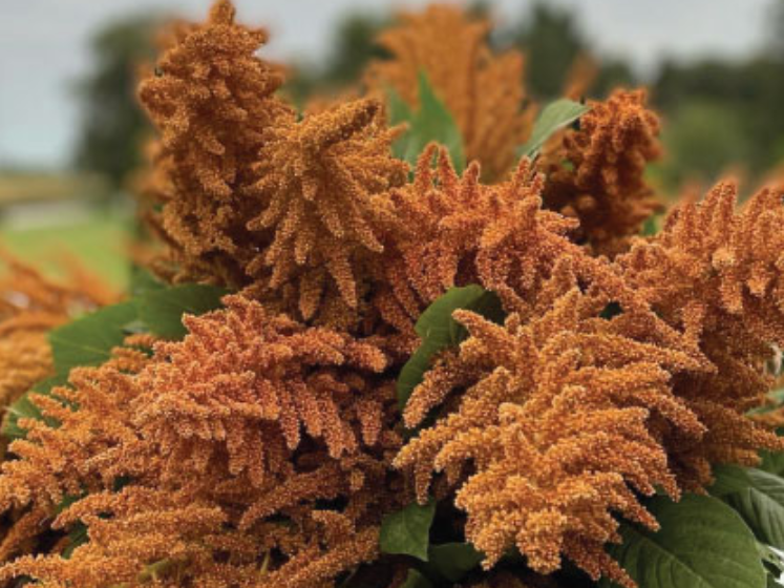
[INFO] camera range to the green leaf @ (x=112, y=334): 112 cm
